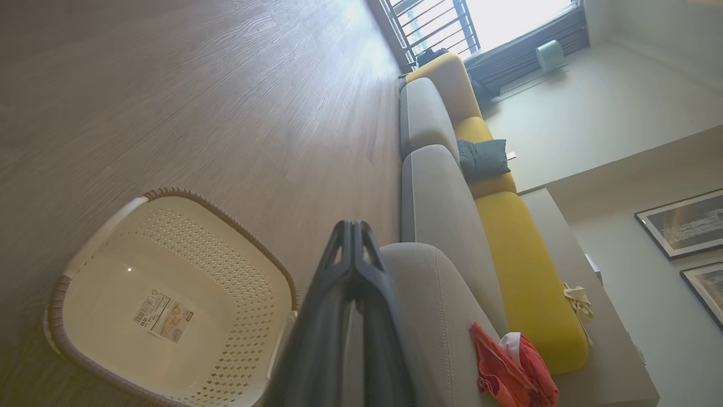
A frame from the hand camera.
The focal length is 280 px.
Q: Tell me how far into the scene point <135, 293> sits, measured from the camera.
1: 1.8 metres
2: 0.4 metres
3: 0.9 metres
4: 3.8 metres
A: 2
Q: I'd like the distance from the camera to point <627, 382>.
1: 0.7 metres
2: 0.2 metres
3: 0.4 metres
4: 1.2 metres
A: 4
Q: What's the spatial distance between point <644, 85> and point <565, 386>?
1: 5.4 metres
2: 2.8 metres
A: 2
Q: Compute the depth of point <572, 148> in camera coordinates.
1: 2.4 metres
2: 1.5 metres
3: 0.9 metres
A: 1
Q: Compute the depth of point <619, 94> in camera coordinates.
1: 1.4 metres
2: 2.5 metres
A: 2
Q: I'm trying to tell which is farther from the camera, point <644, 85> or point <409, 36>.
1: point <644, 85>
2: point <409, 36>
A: 2
